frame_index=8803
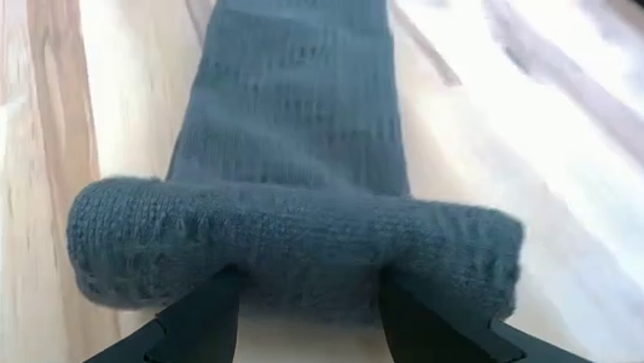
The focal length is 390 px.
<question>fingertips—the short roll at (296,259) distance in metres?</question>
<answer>0.010 metres</answer>
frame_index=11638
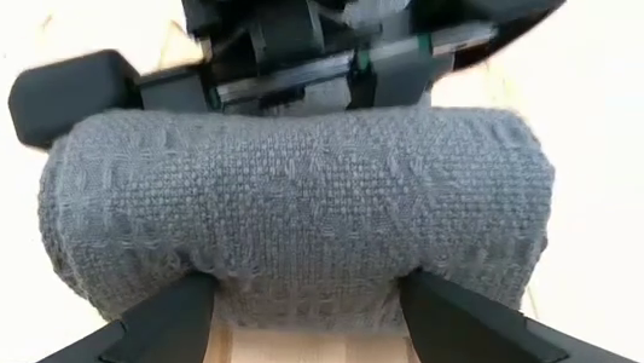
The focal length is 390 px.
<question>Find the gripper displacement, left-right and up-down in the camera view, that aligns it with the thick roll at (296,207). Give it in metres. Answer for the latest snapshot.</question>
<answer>left 0.006 metres, up 0.026 metres</answer>
